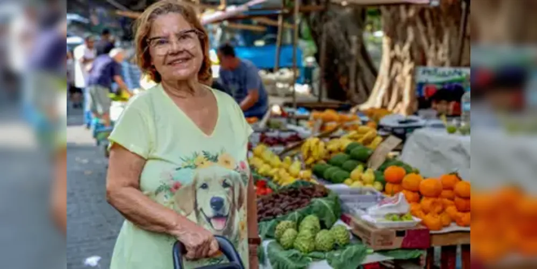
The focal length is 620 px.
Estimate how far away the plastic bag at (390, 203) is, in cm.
378.9
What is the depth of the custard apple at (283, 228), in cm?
382.2
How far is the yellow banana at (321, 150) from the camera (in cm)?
607.8
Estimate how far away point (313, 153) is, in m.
6.113
